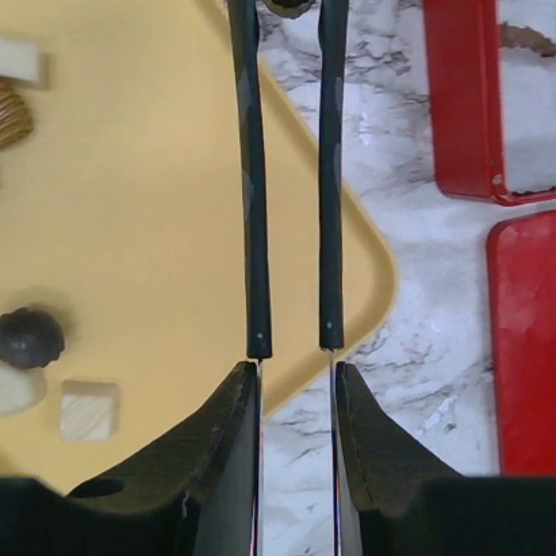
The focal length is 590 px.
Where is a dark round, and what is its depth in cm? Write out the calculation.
Pixel: (27, 341)
Opposite edges: (23, 369), (33, 310)
Size in the image = √((33 − 23)² + (369 − 310)²) = 60 px
Physical size ≈ 2.7 cm
Distance from the camera = focal length × physical size ÷ size in the image = 590 × 2.7 ÷ 60 = 26.6 cm
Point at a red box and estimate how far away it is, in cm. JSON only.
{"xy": [461, 26], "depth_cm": 25.9}
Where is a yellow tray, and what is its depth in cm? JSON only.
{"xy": [103, 238], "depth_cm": 27.7}
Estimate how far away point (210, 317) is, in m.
0.298
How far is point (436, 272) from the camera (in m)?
0.327
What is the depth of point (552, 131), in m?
0.320
